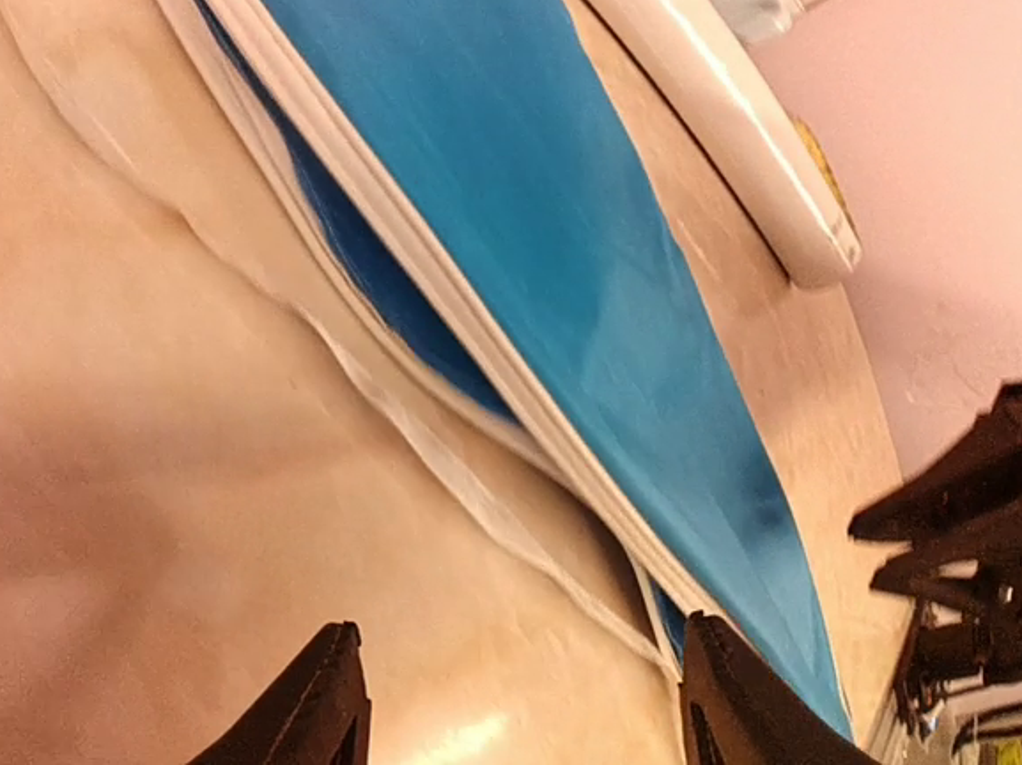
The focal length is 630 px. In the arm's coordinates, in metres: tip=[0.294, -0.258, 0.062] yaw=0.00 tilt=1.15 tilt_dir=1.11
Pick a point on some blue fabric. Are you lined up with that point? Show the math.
Blue fabric: at (429, 22)
Spot straight below the gripper: (347, 647)
Gap right in the picture: about -0.016 m (measured in the arm's xy plane; from this camera angle, the point appears right of the landing spot)
Gap up in the picture: about 0.177 m
Picture right, in the arm's axes = (cos(yaw), sin(yaw)) = (cos(0.00), sin(0.00)) = (1.000, 0.000)
Picture up, in the arm's axes = (-sin(yaw), cos(yaw)) = (0.000, 1.000)
Move = gap right * picture right + gap up * picture up = -0.016 * (1.000, 0.000) + 0.177 * (0.000, 1.000) = (-0.016, 0.177) m
Goal = tip + move = (0.294, -0.258) + (-0.016, 0.177) = (0.278, -0.081) m
Length of the move = sqrt((-0.016)^2 + 0.177^2) = 0.178 m
Lined up (within 0.02 m)? 0.178 >= 0.02, so no
